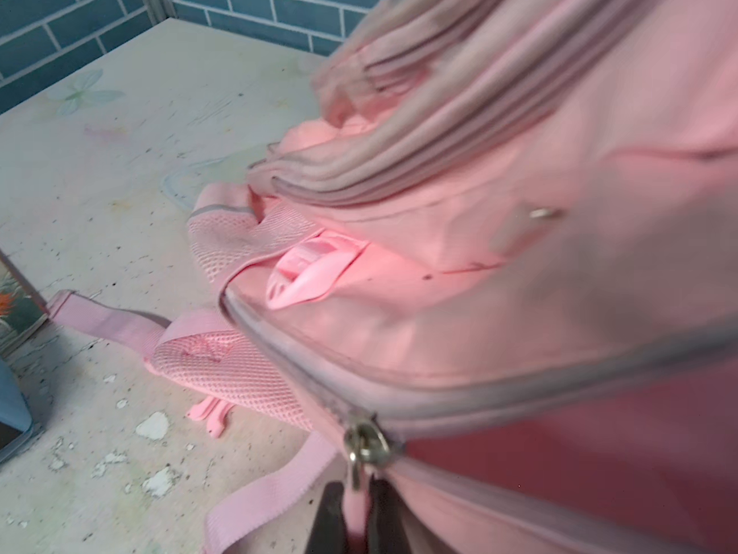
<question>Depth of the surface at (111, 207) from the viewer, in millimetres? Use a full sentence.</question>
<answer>In this image, the depth of the surface at (111, 207) is roughly 383 mm.</answer>
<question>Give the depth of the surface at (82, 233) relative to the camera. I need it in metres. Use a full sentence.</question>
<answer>The camera sees the surface at (82, 233) at a depth of 0.363 m.</answer>
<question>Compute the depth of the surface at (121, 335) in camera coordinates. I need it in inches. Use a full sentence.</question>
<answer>The distance between the lens and the surface at (121, 335) is 11.6 in.</answer>
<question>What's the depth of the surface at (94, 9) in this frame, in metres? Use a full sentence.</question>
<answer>The surface at (94, 9) is at a depth of 0.600 m.</answer>
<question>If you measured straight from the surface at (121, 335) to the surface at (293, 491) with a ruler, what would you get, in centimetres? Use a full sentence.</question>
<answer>The surface at (121, 335) and the surface at (293, 491) sit about 18.7 cm from each other.</answer>
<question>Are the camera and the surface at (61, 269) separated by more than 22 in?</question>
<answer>No</answer>
